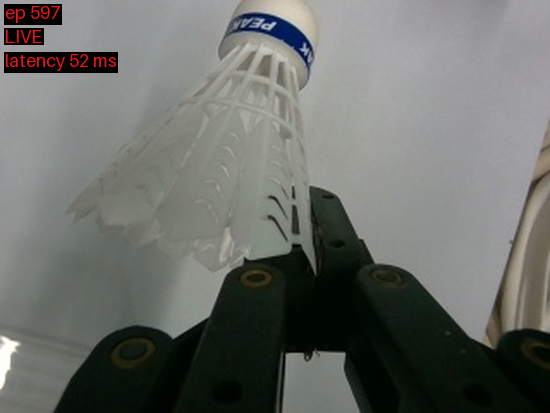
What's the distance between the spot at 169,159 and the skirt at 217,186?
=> 14 millimetres
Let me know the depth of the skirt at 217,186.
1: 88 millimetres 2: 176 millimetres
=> 1
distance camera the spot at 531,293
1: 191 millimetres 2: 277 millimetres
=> 2
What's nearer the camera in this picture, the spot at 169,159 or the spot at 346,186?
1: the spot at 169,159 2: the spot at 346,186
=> 1
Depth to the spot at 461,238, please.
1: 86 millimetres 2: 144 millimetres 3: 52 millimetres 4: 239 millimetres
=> 4
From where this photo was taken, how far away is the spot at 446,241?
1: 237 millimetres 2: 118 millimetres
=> 1
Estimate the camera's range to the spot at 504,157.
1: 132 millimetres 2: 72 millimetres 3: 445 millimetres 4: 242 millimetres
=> 4
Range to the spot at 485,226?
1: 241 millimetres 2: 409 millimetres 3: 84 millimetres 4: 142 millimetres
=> 1
